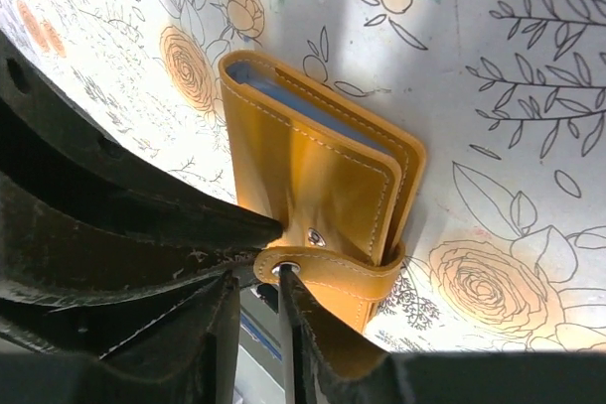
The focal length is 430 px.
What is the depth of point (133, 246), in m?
0.112
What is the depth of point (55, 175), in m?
0.106
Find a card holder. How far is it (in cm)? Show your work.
Pixel: (329, 165)
Edges: (255, 271), (345, 99)
Apparent size = √((345 − 255)² + (271 − 99)²) = 194 px
True size ≈ 6.3 cm
Depth = focal length × true size ÷ apparent size = 430 × 6.3 ÷ 194 = 14.0 cm
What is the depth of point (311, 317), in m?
0.099
